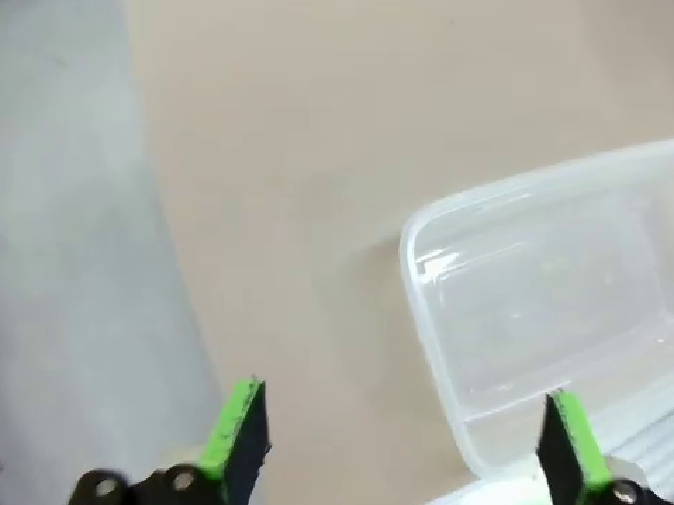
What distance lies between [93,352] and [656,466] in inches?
48.57

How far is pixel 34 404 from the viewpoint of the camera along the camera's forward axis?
1.15 metres

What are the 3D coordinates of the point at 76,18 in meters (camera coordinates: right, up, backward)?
(-0.816, 0.724, -1.328)

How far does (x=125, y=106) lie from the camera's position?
1.30 metres

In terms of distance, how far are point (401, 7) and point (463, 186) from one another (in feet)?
0.66

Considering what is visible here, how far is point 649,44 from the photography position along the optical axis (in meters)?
0.51

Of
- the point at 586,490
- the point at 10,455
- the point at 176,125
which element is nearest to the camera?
the point at 586,490

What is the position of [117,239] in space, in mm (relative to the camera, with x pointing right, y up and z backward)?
(-569, 36, -1242)

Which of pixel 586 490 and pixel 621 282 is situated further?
pixel 621 282

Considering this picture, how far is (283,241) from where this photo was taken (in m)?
0.44

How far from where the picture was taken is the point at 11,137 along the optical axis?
4.140ft

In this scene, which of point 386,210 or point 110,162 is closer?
point 386,210

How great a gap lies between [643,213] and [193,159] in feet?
1.49

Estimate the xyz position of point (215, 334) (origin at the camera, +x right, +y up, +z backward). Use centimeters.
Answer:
(-10.3, -6.8, -42.1)

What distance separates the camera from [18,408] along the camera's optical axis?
1.14m

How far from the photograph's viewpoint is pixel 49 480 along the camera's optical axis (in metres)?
1.12

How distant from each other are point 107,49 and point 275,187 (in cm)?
120.1

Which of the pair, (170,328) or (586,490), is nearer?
(586,490)

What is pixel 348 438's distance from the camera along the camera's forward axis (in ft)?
1.36

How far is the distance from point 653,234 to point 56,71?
1529 mm

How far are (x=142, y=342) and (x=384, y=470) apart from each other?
3.126 ft

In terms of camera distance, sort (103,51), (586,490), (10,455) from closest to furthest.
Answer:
(586,490)
(10,455)
(103,51)

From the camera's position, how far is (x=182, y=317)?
1.23 meters
